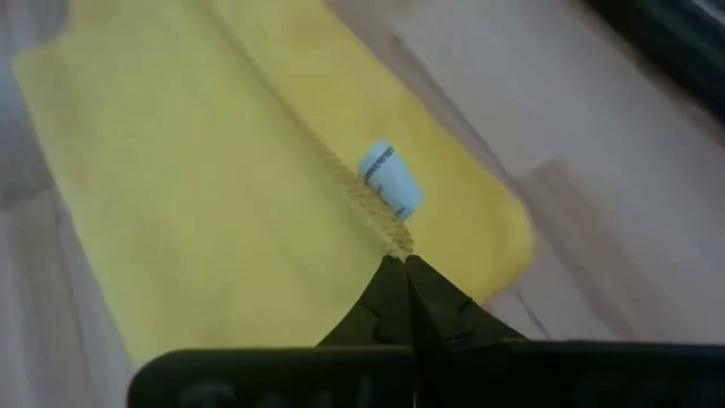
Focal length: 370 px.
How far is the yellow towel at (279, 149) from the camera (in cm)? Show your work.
Actual size ≈ 21.3 cm
Edge pixels: (68, 205), (424, 111)
Apparent size = √((424 - 68)² + (205 - 111)²) = 368 px
Depth = focal length × actual size / apparent size = 370 × 21.3 / 368 = 21.4 cm
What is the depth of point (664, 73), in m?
0.183
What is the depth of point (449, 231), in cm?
17.3
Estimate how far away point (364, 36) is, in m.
0.221
